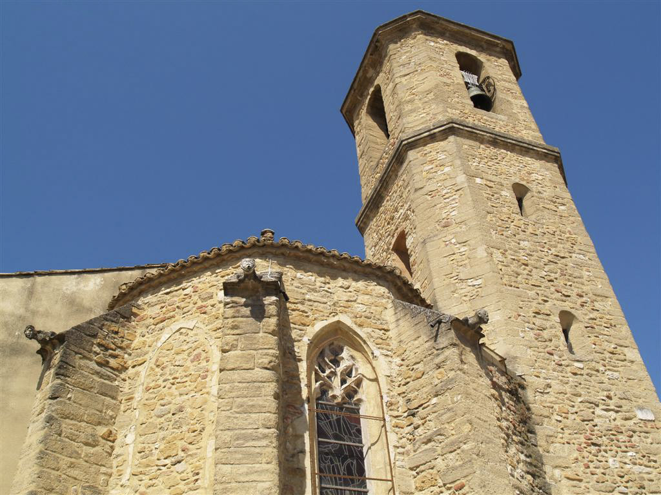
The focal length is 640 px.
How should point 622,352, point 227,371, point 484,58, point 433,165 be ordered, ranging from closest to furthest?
point 227,371 < point 622,352 < point 433,165 < point 484,58

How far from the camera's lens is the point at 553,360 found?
29.1 ft

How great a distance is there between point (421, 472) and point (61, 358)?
422 cm

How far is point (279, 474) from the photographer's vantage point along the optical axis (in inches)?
232

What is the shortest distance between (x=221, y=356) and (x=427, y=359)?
7.91 feet

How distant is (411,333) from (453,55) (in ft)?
27.8

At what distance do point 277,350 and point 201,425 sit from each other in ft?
3.77

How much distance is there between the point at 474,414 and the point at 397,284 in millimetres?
2469

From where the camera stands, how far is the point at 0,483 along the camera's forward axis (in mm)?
8047

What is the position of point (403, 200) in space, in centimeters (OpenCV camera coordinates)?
(136, -88, 1192)

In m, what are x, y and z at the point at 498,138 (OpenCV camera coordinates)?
(3.19, -2.07, 12.10)

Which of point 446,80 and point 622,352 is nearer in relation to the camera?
point 622,352

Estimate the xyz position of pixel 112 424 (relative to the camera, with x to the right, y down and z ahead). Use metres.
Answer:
(-2.49, 2.03, 7.29)

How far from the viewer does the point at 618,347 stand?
940 centimetres

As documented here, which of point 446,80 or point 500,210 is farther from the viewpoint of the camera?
point 446,80

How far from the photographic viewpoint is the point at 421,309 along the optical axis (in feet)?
26.2

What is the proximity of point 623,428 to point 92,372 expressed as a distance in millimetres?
6789

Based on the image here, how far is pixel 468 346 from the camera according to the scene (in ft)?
24.6

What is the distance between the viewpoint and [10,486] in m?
8.09

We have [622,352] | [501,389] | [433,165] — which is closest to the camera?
[501,389]

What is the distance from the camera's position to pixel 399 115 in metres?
13.1

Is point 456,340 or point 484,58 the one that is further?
point 484,58

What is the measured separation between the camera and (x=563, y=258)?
412 inches
